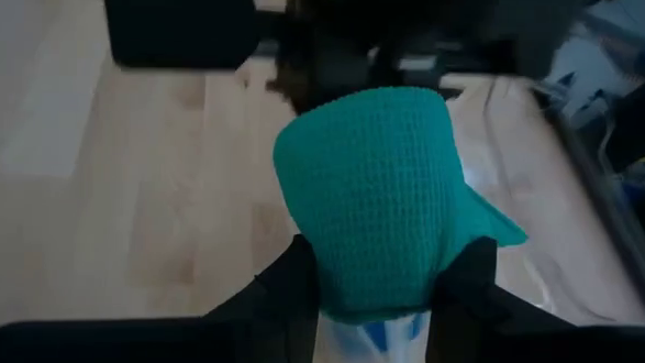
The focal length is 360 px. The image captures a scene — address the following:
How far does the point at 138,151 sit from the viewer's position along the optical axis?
28.4 cm

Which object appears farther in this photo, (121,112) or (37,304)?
(121,112)

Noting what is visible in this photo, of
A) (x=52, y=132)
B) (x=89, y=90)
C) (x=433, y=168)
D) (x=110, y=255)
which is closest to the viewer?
(x=433, y=168)

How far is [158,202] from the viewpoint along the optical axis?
0.883ft

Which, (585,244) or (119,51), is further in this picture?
(585,244)

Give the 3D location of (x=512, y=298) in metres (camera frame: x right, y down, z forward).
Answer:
(0.036, 0.022, 0.066)

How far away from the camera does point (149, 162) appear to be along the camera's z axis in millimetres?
284

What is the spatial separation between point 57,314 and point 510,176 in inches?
18.73

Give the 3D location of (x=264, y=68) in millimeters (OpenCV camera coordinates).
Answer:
(-62, -120, 385)

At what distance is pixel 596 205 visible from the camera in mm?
497

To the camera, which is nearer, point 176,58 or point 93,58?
point 176,58

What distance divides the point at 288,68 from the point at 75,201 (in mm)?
199

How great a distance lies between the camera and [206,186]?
0.291 m

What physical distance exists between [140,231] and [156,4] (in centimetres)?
19.6

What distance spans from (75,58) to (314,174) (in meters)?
0.317

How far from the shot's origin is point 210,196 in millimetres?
288

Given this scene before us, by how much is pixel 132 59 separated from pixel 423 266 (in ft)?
0.309

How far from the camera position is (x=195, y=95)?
1.092ft

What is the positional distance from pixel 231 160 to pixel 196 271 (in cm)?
10.1

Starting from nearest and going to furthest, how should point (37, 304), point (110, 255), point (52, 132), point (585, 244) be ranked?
point (37, 304) < point (110, 255) < point (52, 132) < point (585, 244)

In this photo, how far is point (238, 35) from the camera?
0.109 meters

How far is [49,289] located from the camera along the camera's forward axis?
217mm

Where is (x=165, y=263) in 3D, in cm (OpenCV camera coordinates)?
(-11.0, 5.7, 25.0)
